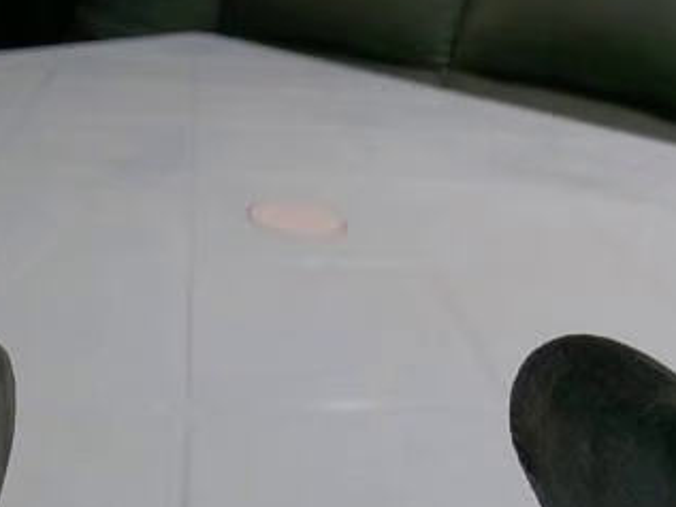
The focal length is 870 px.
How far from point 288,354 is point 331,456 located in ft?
0.201

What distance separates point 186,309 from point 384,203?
0.180 metres

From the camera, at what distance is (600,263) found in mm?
450

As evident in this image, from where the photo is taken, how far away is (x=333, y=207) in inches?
18.41

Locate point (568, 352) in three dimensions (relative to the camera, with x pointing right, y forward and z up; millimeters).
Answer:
(25, 101, -11)

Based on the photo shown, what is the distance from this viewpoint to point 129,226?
39.9 centimetres

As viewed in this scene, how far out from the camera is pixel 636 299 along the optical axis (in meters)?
0.413

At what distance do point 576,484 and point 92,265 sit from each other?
291mm

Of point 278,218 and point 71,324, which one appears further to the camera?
point 278,218

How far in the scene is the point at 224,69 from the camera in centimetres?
76.5

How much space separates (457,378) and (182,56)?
562 mm

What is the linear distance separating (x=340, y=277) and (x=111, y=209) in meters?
0.120

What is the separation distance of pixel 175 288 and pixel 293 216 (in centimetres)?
11.1

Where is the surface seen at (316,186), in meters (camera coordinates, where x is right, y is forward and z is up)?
(-0.013, 0.494, 0.037)

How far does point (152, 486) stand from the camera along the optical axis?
23.2cm

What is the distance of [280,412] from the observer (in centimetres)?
27.7

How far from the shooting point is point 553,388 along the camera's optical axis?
0.328 ft

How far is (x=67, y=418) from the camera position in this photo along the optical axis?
25.2cm

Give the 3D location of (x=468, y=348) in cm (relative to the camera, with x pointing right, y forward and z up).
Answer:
(4.9, 34.2, -3.7)
